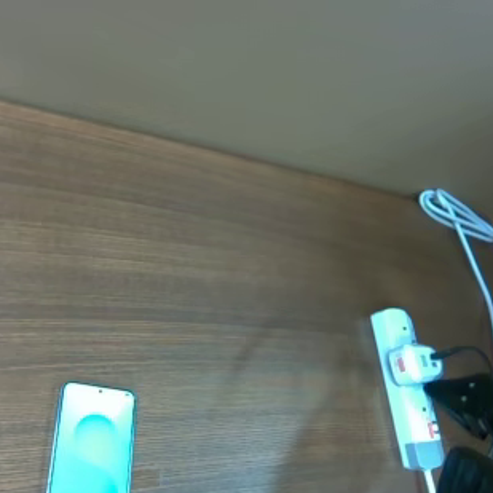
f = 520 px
Input: Starting from the centre of the picture, which direction leads toward the plug at (415, 369), left or right?
[1] left
[2] right
Output: 2
Input: Of two statements, 'the plug at (415, 369) is left of the centre' and 'the plug at (415, 369) is right of the centre', which is false, the second or the first?
[1] the first
[2] the second
Output: 1
